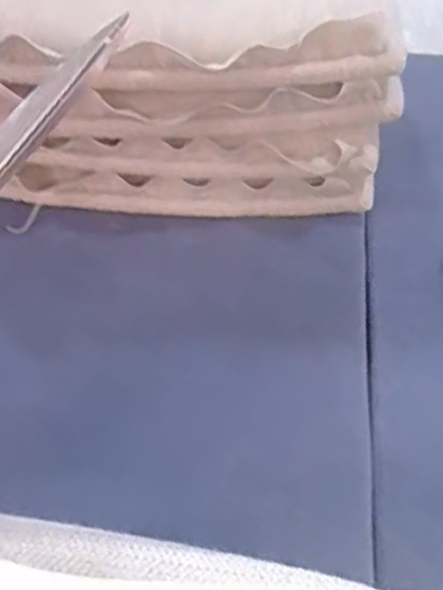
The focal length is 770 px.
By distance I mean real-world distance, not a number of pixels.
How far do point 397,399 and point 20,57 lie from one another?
48.3 centimetres

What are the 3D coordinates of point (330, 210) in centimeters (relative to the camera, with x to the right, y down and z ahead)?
(12.3, -9.5, 85.7)

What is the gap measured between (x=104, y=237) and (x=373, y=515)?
412 millimetres

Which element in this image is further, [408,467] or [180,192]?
[180,192]

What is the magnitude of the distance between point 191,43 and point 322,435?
38.5cm

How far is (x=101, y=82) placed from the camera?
28.71 inches

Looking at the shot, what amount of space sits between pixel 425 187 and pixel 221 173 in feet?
0.85

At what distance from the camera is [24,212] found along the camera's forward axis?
85.6 cm

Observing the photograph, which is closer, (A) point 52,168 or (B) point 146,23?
(B) point 146,23

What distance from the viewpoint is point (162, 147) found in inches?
31.94

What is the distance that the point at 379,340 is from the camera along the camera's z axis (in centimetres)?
77.8

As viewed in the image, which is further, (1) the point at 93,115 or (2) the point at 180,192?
(2) the point at 180,192

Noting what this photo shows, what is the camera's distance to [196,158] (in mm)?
823

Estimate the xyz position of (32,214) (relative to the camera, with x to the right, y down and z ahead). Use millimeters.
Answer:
(-204, -88, 854)

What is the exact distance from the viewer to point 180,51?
70.8cm

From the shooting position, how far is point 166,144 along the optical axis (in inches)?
31.68

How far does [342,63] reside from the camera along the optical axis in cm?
71.7

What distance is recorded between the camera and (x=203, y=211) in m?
0.88

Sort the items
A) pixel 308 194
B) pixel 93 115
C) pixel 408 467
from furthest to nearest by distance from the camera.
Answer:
pixel 308 194 > pixel 93 115 > pixel 408 467

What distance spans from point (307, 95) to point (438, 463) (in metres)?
0.37

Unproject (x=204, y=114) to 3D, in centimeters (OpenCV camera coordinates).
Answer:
(-1.7, -17.9, 75.8)

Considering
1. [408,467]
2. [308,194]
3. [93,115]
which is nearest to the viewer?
[408,467]

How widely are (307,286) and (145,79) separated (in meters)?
0.27
